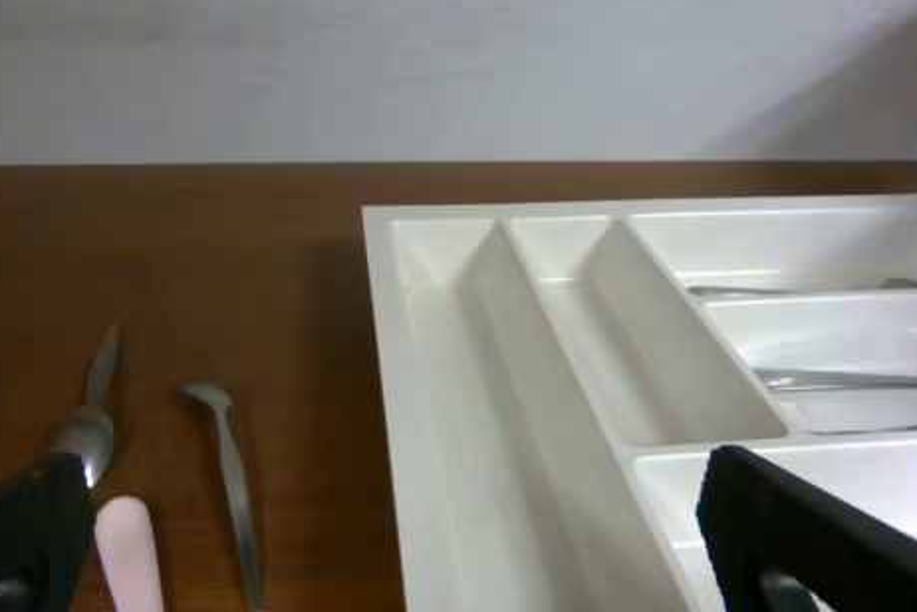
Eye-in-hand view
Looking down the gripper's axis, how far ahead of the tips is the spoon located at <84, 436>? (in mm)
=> 165 millimetres forward.
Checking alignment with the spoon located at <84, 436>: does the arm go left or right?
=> Left, judging by the image.
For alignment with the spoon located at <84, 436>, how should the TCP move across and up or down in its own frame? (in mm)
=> Move the gripper 151 millimetres left and 139 millimetres down.
